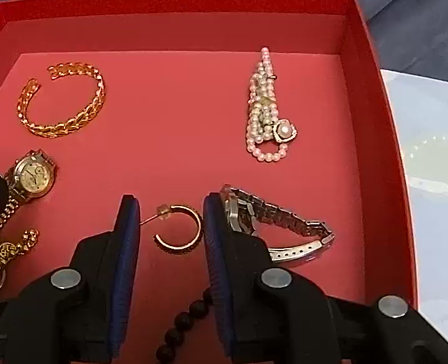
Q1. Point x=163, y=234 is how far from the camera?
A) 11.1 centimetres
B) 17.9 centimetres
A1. B

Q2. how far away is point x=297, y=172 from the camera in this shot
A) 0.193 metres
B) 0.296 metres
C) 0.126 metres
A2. A

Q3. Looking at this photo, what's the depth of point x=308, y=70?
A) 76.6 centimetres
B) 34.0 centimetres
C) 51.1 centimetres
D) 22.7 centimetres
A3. D

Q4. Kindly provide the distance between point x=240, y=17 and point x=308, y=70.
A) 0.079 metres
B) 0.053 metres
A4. B

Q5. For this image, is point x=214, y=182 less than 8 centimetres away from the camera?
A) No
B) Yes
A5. A

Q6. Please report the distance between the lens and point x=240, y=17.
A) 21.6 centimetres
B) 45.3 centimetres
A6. A

